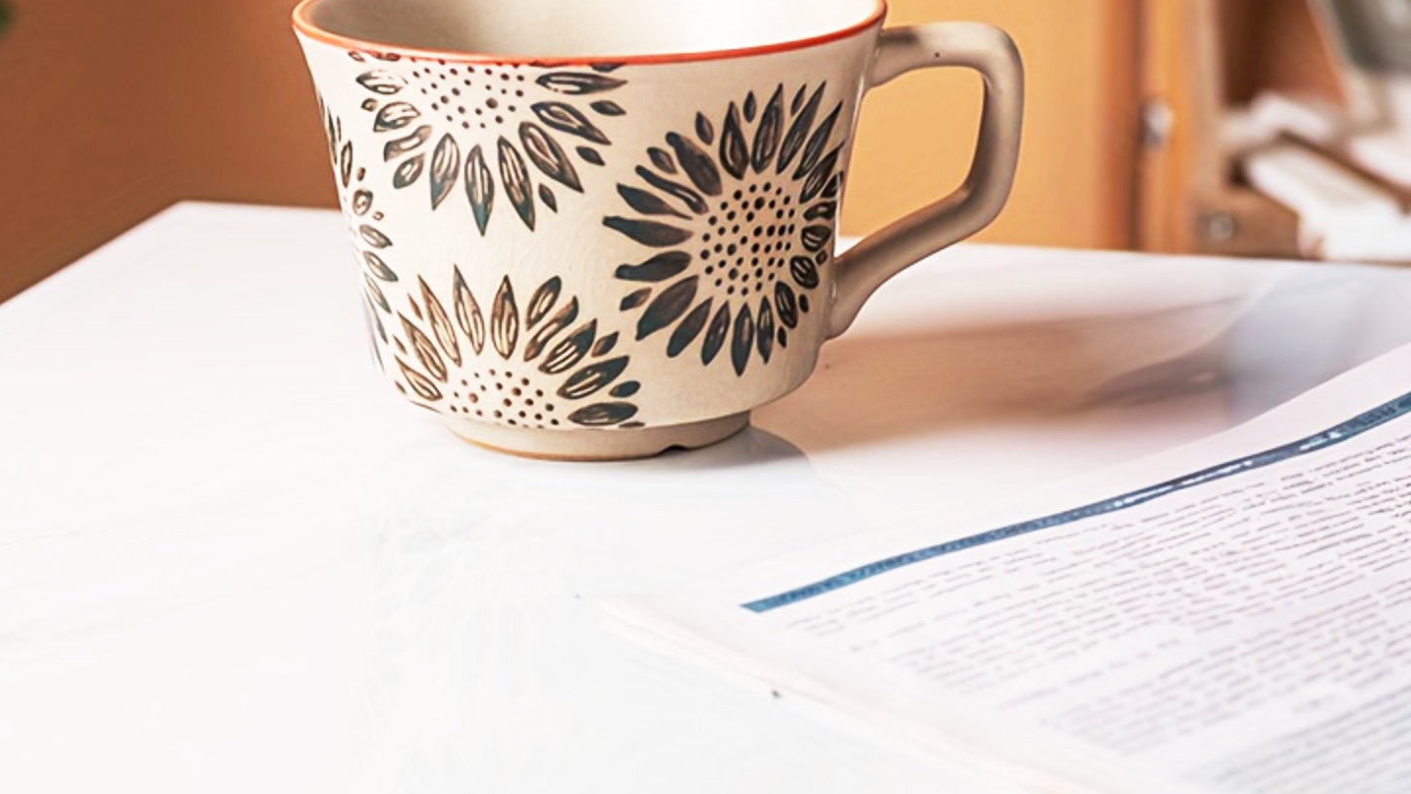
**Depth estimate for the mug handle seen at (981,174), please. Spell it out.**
five hundred forty-three millimetres

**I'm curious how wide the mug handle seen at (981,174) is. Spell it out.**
thirty-one millimetres

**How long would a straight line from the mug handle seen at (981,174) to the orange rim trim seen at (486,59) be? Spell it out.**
one hundred two millimetres

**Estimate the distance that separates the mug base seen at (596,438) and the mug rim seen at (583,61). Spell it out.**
seventy-one millimetres

